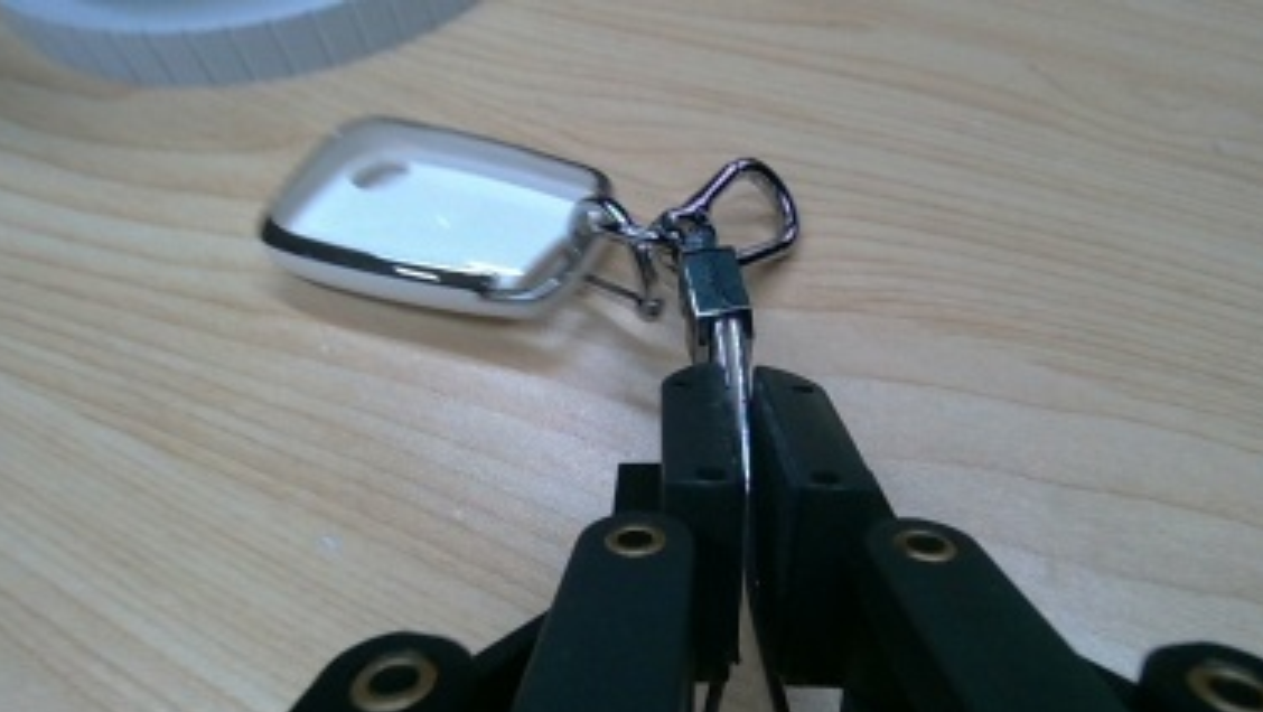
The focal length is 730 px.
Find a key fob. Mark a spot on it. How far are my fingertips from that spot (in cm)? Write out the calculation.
Where the fingertips would meet: at (735, 445), depth ~ 11.2 cm
Key fob: at (424, 213), depth ~ 15.1 cm
Forward = object depth - fingertip depth = 15.1 - 11.2 = 3.9 cm
Right of the fingertips ~ -6.1 cm
Down from the fingertips ~ -4.6 cm
Total distance = sqrt(forward**2 + right**2 + down**2) = sqrt(3.9**2 + (-6.1)**2 + (-4.6)**2) = 8.6 cm
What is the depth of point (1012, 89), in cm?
18.7
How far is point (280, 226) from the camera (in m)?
0.15
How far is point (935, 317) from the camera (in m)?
0.15
